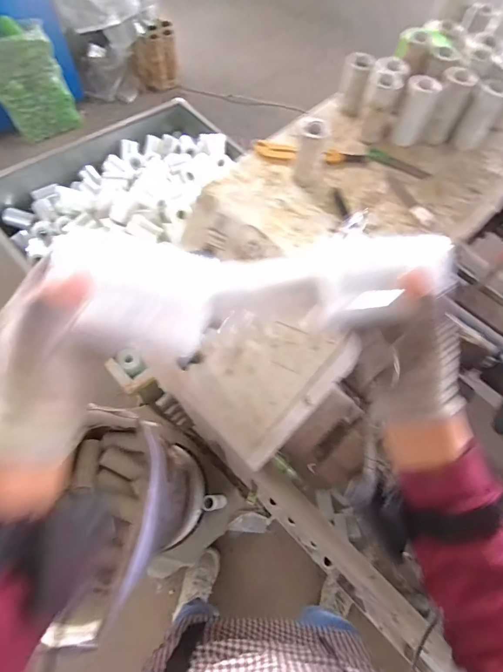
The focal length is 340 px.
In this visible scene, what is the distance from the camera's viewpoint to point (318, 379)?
47.1 centimetres

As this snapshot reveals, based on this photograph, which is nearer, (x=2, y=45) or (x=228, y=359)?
(x=228, y=359)

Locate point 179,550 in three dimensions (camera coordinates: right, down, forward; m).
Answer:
(-0.241, 0.715, 1.143)

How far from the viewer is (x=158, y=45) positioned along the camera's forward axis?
2.23m

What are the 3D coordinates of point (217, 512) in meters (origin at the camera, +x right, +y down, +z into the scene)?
(-0.113, 0.589, 1.142)

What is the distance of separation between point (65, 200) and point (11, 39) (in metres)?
1.08

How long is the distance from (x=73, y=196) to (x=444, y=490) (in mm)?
1560

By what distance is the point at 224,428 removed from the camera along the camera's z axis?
572mm

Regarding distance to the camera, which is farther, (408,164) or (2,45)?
(2,45)

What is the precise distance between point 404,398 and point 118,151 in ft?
5.93

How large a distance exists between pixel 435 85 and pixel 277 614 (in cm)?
150.3

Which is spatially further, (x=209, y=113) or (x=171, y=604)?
(x=209, y=113)

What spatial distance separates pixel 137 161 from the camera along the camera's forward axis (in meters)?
1.52

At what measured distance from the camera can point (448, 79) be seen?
0.49m

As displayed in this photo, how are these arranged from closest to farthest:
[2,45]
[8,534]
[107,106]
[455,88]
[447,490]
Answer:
[8,534]
[447,490]
[455,88]
[2,45]
[107,106]

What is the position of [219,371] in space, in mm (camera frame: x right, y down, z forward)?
(-52, 57, 553)

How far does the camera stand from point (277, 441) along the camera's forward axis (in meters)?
0.54

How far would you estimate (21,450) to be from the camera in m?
0.21

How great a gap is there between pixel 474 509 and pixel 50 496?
315mm

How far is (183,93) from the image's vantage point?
235.2 cm

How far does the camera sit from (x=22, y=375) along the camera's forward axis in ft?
0.68

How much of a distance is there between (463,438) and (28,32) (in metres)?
2.54

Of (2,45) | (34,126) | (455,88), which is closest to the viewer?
(455,88)
